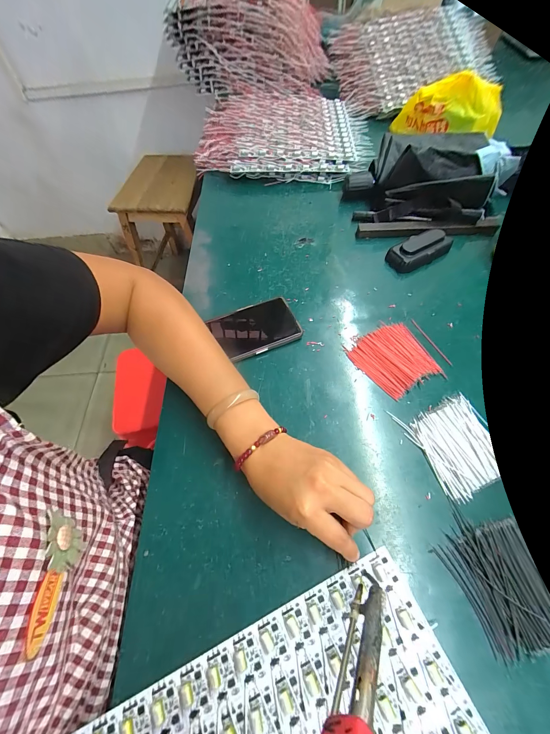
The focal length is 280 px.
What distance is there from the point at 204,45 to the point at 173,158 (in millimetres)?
371

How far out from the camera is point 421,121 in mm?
572

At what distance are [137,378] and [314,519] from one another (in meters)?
0.732

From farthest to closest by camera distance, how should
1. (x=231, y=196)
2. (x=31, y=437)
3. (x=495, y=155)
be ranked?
(x=231, y=196) > (x=495, y=155) > (x=31, y=437)

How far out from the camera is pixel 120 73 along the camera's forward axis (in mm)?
923

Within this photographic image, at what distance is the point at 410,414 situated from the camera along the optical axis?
0.330 metres

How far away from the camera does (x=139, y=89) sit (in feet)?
3.072

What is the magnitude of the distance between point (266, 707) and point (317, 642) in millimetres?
55

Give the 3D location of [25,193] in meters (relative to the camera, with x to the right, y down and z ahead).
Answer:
(-1.123, -0.781, 1.255)

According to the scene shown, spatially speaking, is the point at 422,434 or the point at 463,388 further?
the point at 463,388

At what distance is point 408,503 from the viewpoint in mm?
285

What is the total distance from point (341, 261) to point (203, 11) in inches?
29.02

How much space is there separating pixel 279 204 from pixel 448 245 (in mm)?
316

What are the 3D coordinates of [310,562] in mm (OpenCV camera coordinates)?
(33, 184, 262)

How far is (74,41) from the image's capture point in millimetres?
897

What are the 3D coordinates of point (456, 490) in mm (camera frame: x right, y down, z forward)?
(188, 128, 289)

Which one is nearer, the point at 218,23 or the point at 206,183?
the point at 206,183

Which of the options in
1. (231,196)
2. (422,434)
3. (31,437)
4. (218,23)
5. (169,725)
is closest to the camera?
(31,437)

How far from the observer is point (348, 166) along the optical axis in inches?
22.18

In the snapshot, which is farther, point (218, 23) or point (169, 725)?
point (218, 23)

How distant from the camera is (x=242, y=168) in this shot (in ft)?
1.850

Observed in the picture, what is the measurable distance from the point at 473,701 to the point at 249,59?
119.1 centimetres

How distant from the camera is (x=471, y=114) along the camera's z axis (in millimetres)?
528
